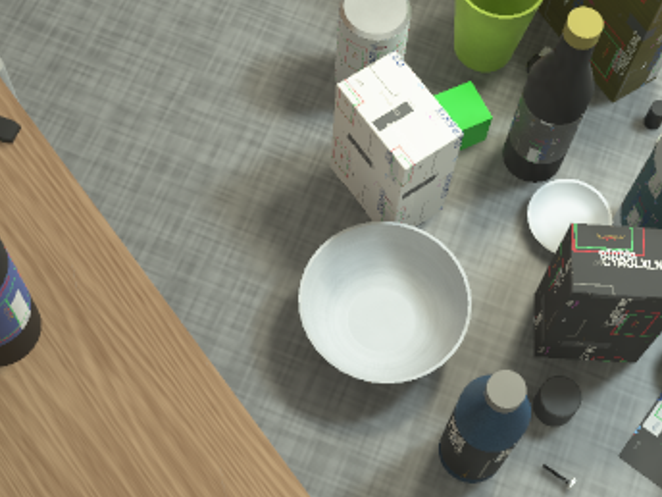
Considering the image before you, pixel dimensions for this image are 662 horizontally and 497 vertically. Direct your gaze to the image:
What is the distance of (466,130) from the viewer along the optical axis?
1.156m

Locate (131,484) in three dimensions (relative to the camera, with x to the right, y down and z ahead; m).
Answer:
(-0.138, 0.165, 0.855)

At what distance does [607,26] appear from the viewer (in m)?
1.157

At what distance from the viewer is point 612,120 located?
3.981 feet

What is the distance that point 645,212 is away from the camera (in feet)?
3.484

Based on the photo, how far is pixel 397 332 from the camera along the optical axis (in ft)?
3.644

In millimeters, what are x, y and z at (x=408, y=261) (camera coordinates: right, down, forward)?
(73, 12, 1120)

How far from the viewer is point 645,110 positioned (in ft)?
4.001

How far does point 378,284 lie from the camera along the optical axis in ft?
3.701

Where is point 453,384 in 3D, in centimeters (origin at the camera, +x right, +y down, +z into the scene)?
(11.2, 12.3, 109.7)

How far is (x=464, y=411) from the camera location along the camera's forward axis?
3.091 feet

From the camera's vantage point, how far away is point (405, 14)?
1.108 metres
